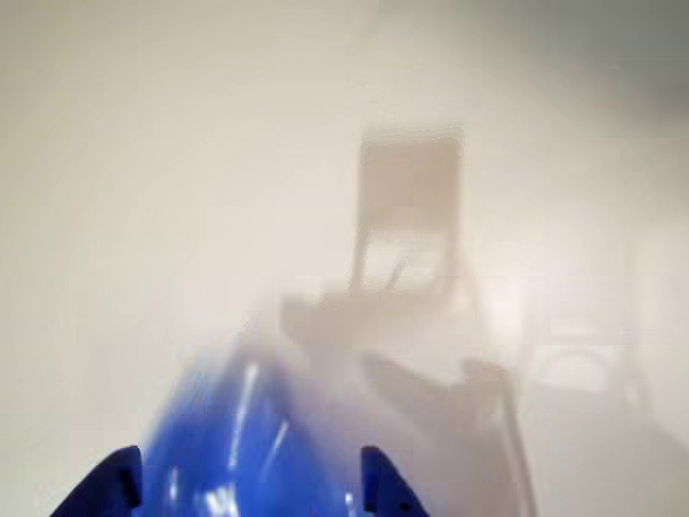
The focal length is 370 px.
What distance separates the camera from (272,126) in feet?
0.693

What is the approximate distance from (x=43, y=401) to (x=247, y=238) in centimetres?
15.8

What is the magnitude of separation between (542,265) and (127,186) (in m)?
0.234

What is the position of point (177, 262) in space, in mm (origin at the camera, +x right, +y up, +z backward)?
(-94, 1, -213)

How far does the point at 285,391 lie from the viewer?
193mm

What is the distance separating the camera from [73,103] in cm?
23.9

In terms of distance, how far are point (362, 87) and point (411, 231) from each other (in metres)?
0.083

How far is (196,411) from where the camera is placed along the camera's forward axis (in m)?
0.201

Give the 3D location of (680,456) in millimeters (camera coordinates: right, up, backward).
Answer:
(147, -84, -158)

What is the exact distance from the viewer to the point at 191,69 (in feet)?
0.737

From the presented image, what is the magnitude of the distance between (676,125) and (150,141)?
0.278 m

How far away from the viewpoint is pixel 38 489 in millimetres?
215

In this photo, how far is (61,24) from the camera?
0.248m

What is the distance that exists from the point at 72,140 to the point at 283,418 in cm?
21.6

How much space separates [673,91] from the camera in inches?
6.87

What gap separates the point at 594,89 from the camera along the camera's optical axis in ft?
0.595

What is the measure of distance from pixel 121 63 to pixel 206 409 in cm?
21.8

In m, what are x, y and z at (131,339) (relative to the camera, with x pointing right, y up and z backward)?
(-0.120, -0.043, -0.214)
